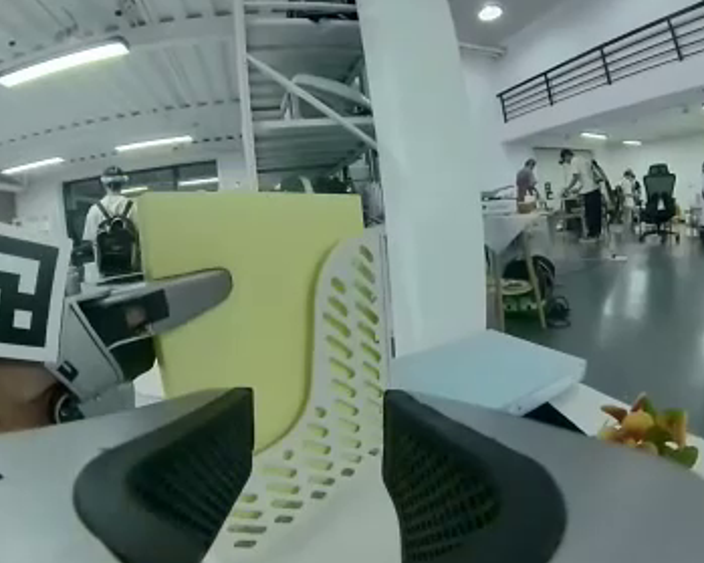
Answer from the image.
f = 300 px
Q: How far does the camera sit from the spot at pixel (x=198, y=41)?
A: 194.4 cm
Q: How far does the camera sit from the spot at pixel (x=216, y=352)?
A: 23.6 cm
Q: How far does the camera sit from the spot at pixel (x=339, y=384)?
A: 32.2 cm
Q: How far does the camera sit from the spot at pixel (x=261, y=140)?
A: 110.6 cm
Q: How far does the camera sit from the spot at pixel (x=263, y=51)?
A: 107.1 cm
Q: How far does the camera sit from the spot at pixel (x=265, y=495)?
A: 26.1 cm
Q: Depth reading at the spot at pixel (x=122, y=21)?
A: 156.3 cm
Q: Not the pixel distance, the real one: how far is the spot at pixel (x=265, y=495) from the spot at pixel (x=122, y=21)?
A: 322.9 cm
